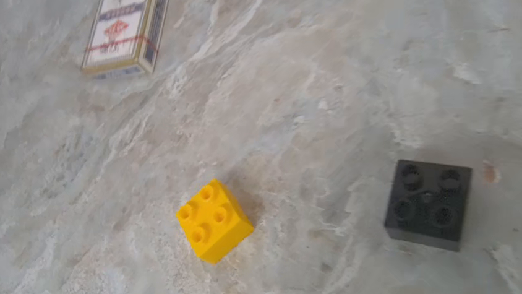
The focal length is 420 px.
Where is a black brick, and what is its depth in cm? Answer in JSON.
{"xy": [428, 205], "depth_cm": 18.9}
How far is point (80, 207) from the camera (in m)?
0.319
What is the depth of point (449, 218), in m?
0.182
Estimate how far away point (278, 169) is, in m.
0.252
